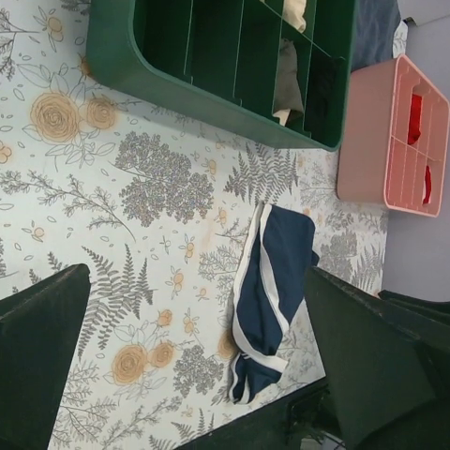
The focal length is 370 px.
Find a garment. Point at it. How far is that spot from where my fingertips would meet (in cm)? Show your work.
Where the fingertips would meet: at (195, 273), depth ≈ 14.9 cm
Garment: at (277, 253), depth ≈ 48.6 cm
Ahead = object depth - fingertip depth = 48.6 - 14.9 = 33.7 cm
Right of the fingertips ≈ 10.6 cm
Down from the fingertips ≈ 1.5 cm
Straight-line distance = √(ahead² + right² + down²) = √(33.7² + 10.6² + 1.5²) = 35.4 cm
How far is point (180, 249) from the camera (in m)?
0.393
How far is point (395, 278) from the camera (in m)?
0.814
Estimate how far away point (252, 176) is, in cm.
46.4
